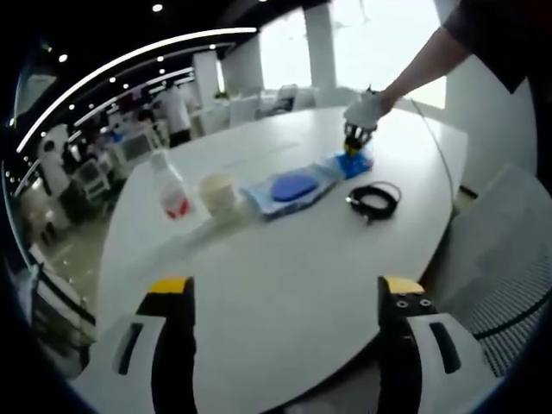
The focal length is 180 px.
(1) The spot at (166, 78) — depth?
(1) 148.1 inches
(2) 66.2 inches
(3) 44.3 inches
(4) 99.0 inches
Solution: (1) 148.1 inches
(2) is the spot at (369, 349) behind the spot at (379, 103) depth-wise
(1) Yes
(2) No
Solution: (2) No
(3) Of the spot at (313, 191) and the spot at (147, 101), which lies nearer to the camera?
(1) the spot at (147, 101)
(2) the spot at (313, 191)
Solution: (2) the spot at (313, 191)
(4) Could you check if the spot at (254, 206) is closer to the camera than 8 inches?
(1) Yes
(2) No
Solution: (2) No
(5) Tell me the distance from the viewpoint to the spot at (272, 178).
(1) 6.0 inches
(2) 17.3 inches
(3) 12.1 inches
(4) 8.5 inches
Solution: (2) 17.3 inches
